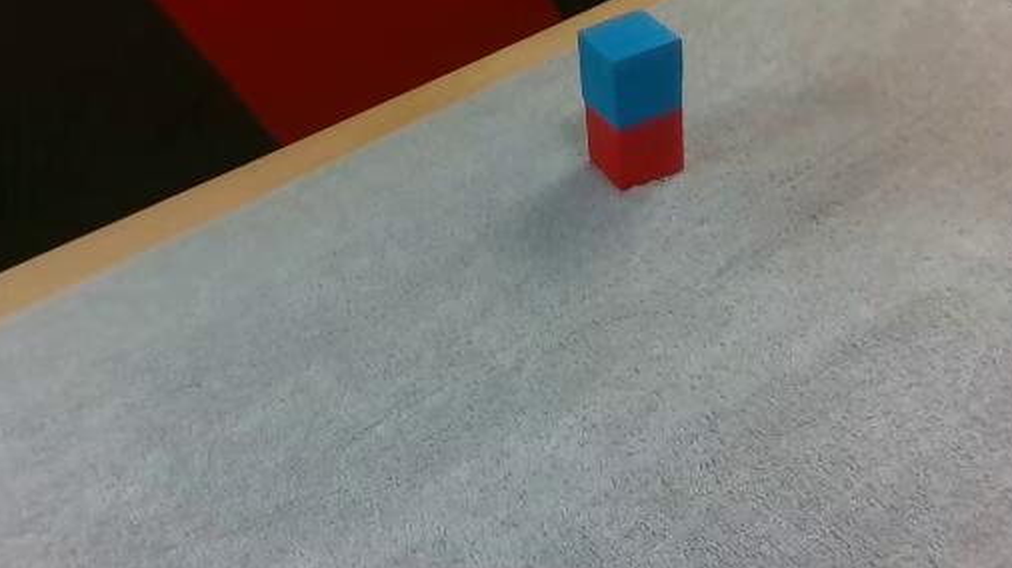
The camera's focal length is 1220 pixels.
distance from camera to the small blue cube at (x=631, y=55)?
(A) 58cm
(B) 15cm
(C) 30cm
A
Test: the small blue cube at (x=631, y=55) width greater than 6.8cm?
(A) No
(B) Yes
A
